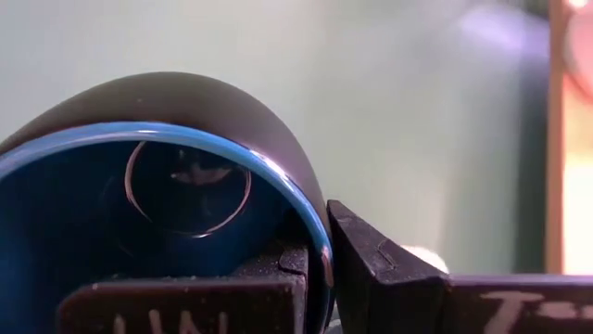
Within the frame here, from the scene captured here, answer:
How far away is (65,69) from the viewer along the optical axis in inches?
8.54

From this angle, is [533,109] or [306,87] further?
[533,109]

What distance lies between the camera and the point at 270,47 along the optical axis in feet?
0.84

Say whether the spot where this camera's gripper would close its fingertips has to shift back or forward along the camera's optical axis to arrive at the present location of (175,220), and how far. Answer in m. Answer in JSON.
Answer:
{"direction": "forward", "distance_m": 0.024}

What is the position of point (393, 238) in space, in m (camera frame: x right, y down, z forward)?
(0.075, 0.054, 0.232)

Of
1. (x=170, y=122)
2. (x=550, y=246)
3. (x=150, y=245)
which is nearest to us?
(x=170, y=122)

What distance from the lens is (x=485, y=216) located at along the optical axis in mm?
253

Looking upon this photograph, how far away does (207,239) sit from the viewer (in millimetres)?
135

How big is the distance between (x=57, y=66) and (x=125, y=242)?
17.4 centimetres

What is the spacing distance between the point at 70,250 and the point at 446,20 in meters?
0.35

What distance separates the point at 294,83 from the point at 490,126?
0.620ft

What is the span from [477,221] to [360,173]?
0.11 meters

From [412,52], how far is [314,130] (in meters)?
0.13

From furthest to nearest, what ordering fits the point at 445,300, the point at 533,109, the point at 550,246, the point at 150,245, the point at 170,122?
1. the point at 533,109
2. the point at 550,246
3. the point at 150,245
4. the point at 170,122
5. the point at 445,300

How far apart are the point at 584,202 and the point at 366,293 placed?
0.25 meters

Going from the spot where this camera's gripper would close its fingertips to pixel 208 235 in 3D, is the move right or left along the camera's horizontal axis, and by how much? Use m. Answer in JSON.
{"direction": "left", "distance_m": 0.050}

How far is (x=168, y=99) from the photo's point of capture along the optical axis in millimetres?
74

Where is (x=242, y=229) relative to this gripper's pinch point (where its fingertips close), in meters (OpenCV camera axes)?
(-0.034, 0.009, 0.026)

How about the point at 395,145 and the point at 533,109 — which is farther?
the point at 533,109

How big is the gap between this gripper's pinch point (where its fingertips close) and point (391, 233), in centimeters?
14.3

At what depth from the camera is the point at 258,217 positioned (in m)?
0.13

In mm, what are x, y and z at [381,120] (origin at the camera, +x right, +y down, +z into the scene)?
(73, -41, 258)

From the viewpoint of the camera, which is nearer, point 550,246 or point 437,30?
point 550,246

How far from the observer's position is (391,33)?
0.29 metres

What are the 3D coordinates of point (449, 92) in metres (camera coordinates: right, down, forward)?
(0.145, -0.071, 0.282)

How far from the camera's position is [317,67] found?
0.26 metres

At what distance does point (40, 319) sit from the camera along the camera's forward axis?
0.309 feet
